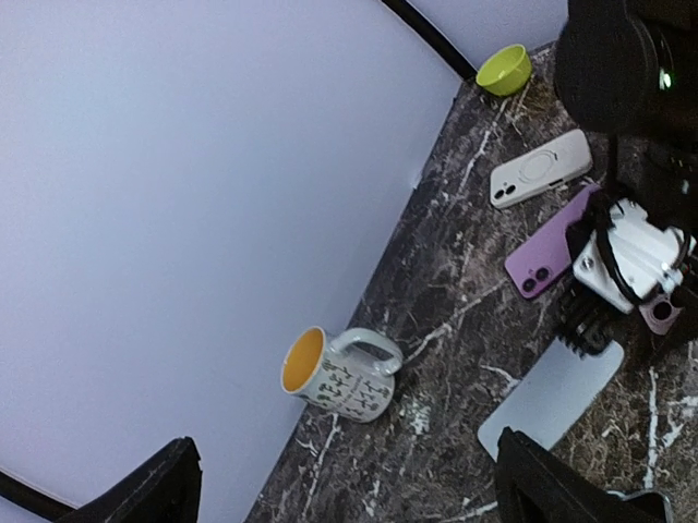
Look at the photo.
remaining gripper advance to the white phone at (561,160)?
35.2cm.
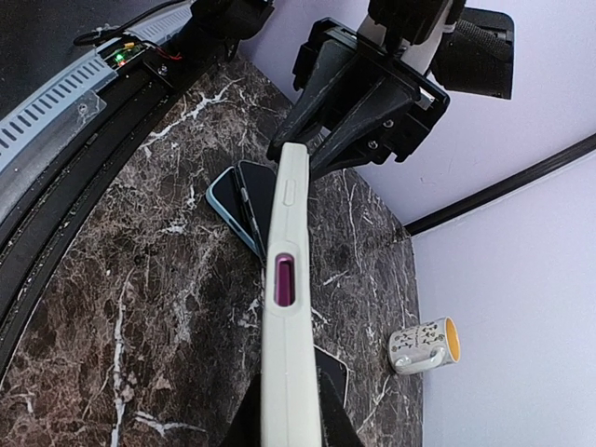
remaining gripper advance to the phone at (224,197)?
29.0cm.
